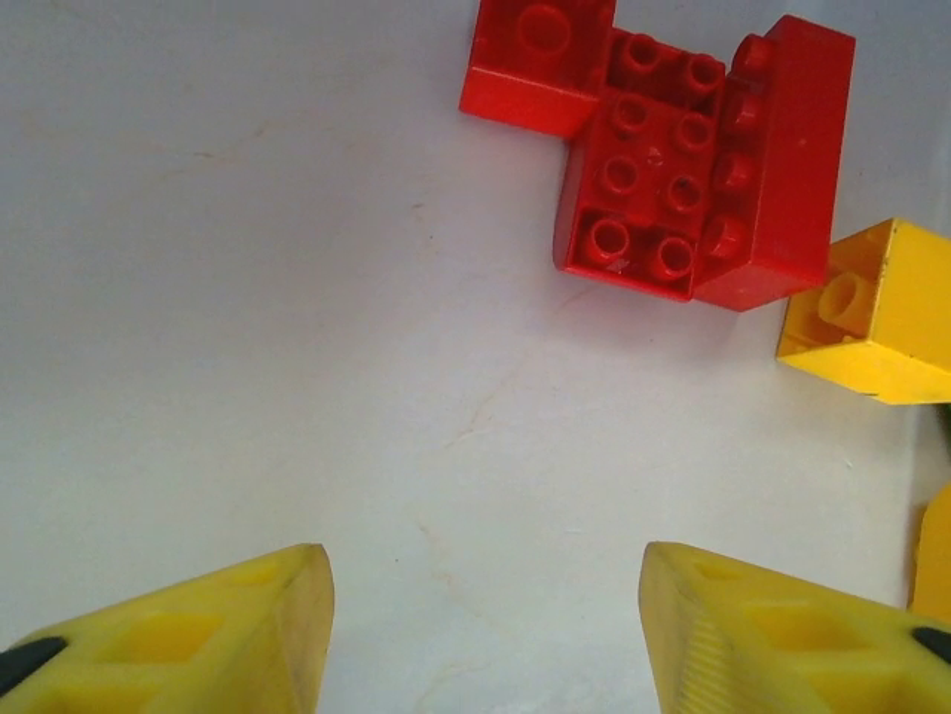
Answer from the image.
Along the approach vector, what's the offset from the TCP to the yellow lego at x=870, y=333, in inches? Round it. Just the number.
2
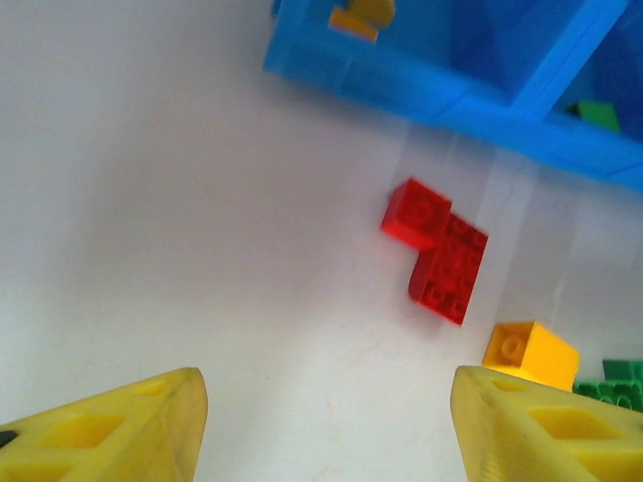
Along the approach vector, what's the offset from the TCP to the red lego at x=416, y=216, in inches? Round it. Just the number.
6
